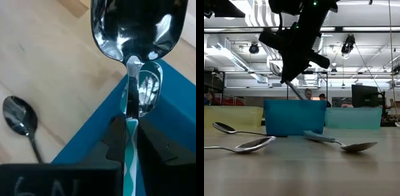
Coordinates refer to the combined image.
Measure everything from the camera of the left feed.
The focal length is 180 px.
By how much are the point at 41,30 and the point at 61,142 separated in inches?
6.53

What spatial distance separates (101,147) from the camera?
0.224 feet

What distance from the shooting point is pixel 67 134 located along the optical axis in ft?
0.768

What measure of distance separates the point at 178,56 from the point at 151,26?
0.487 feet

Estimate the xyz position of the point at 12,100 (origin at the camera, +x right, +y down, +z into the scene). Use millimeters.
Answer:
(-104, 4, 229)

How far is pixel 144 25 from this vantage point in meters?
0.104

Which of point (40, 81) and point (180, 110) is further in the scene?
point (40, 81)

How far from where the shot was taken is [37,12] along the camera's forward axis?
27.7cm

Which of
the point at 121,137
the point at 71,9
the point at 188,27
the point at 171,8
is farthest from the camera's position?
the point at 71,9

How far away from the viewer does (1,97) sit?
25.9 cm

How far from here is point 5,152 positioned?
243 millimetres

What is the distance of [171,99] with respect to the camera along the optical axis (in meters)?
0.211

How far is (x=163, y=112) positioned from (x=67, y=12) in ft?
0.661

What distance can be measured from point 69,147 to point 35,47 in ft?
0.551

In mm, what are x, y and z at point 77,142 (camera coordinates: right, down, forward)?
(-19, 42, 170)

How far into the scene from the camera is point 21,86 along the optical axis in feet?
0.845

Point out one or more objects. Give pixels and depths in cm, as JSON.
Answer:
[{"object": "shiny bowl", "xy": [137, 27], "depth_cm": 10.4}]

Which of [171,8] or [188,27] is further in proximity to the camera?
[188,27]
